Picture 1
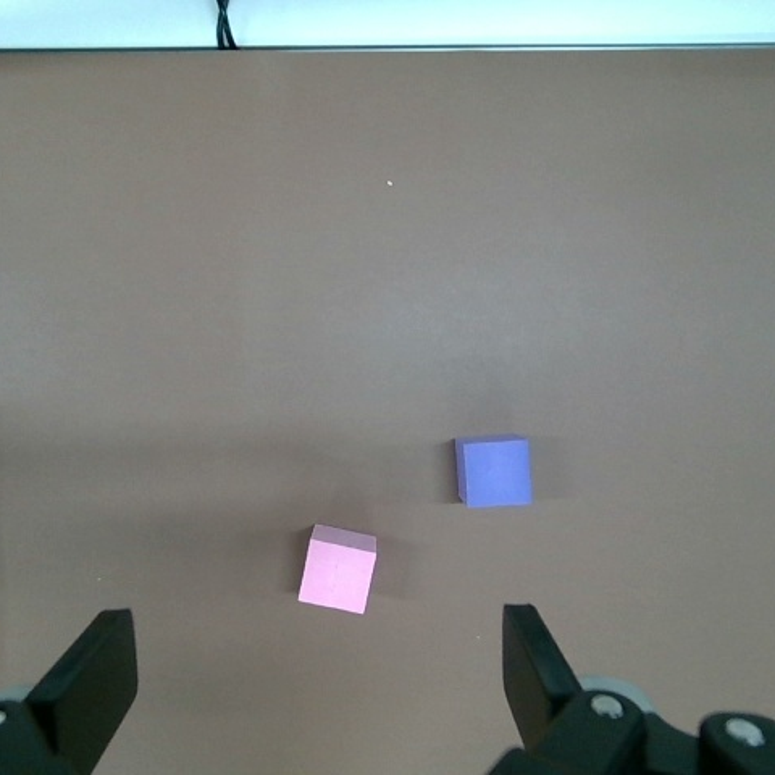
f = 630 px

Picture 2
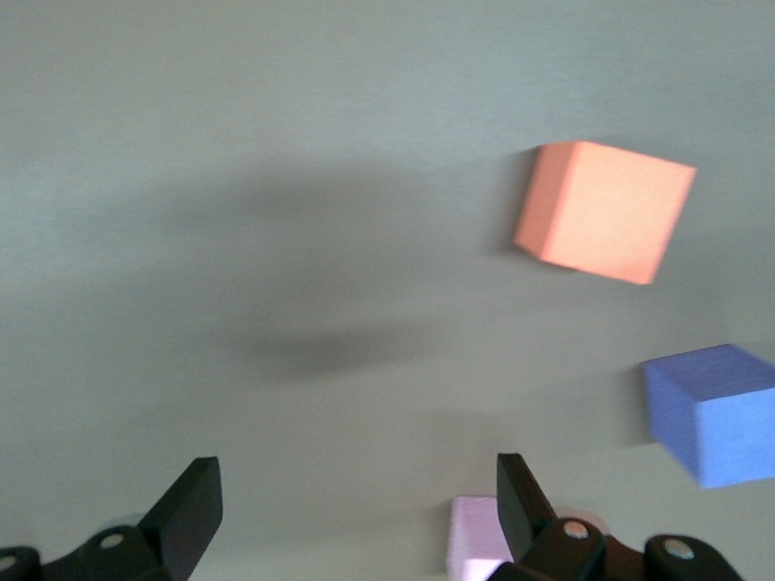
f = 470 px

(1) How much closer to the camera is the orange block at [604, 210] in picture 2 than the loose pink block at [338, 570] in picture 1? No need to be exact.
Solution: 0.33m
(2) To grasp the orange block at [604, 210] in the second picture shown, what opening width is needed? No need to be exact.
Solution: 0.08m
